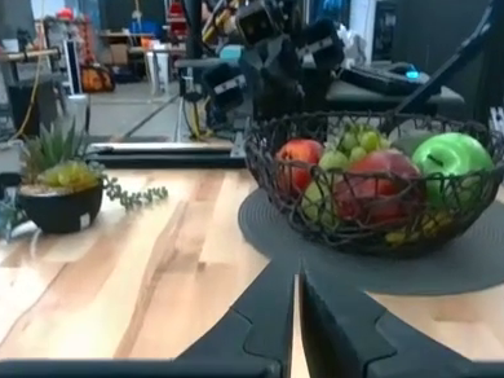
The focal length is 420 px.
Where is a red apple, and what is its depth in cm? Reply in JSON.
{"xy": [376, 201], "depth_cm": 42.1}
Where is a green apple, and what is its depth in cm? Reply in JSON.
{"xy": [451, 155], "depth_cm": 44.2}
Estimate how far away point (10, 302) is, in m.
0.42
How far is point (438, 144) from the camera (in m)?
0.46
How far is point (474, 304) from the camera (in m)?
0.41
